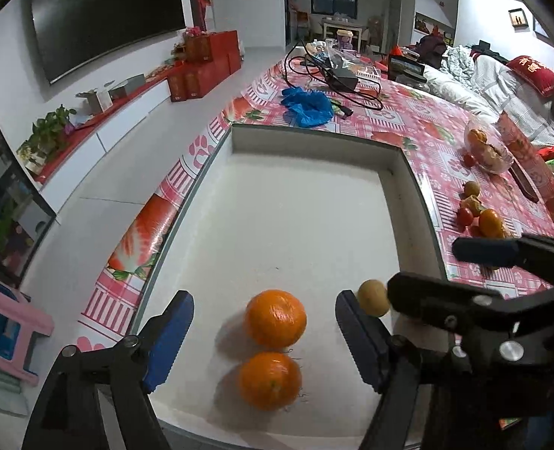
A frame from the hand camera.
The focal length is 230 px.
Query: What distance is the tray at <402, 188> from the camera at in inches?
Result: 9.0 inches
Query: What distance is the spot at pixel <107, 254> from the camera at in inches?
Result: 32.0 inches
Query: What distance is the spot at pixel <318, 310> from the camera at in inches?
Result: 6.2 inches
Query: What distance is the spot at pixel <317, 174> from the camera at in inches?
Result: 9.8 inches
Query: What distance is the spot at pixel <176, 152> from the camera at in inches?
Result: 49.1 inches
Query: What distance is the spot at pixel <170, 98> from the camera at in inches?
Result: 71.0 inches
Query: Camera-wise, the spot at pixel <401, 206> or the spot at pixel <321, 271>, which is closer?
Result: the spot at pixel <321, 271>
